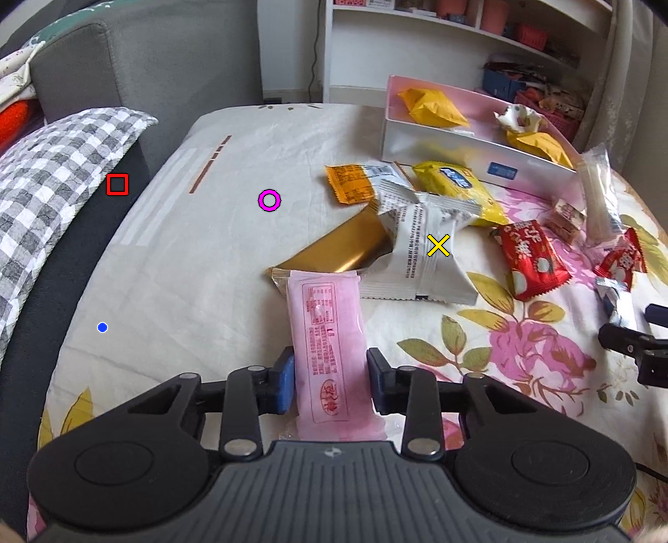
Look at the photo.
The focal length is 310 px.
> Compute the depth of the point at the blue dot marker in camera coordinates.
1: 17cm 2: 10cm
1: 17cm
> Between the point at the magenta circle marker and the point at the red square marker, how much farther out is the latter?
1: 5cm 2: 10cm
1: 5cm
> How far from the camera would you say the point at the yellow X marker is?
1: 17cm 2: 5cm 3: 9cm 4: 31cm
1: 17cm
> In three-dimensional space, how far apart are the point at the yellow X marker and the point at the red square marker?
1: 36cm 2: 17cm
1: 36cm
